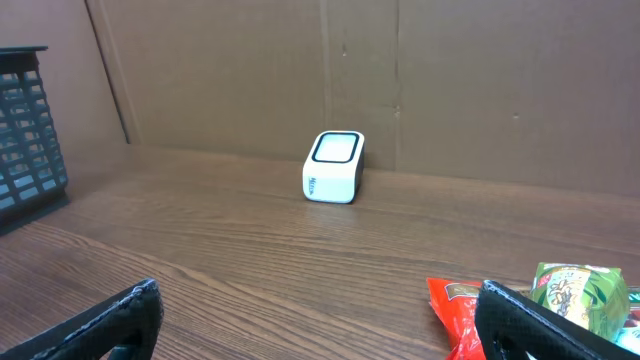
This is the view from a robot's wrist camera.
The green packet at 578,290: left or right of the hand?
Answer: My answer: right.
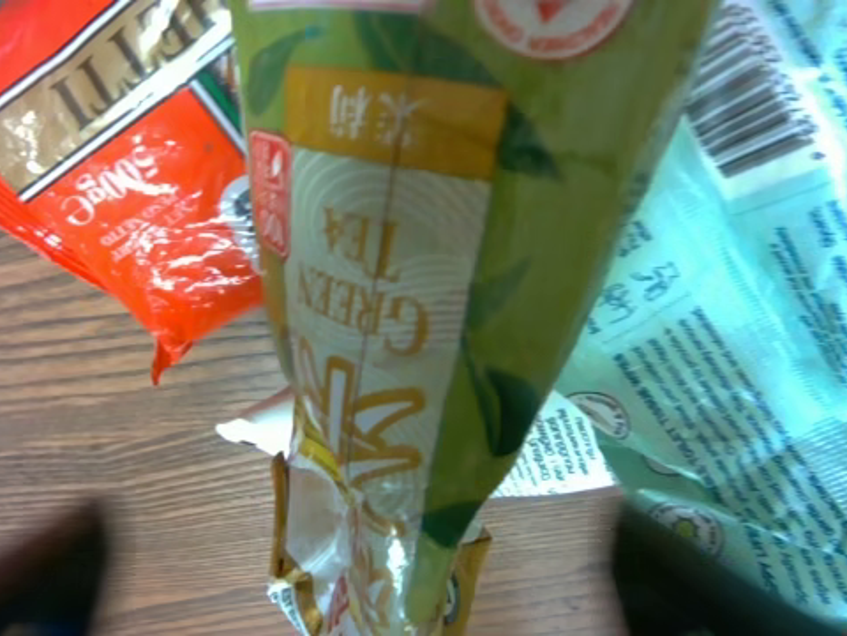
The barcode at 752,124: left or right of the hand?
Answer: My answer: right.
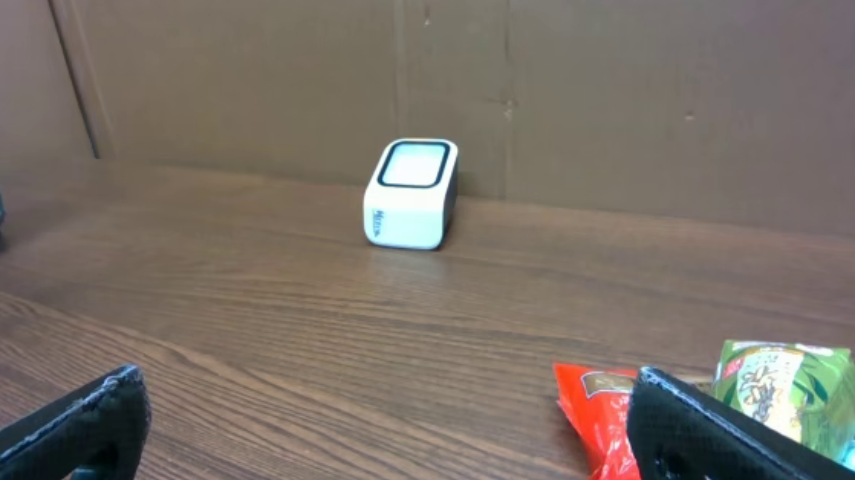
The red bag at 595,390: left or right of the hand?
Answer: My answer: right.
